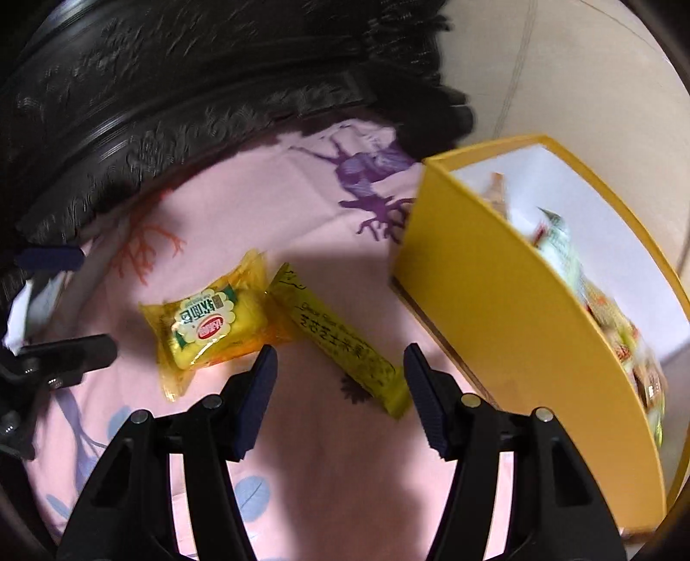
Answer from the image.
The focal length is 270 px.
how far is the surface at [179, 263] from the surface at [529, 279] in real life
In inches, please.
12.3 inches
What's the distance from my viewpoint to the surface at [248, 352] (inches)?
7.3 inches
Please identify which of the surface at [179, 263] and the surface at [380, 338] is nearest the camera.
the surface at [380, 338]
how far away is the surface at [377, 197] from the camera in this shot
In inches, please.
10.8 inches
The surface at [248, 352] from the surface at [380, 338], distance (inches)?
3.9 inches
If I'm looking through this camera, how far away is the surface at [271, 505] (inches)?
5.2 inches
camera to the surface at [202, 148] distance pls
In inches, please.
10.4 inches
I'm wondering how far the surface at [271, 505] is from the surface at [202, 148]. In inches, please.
14.4 inches
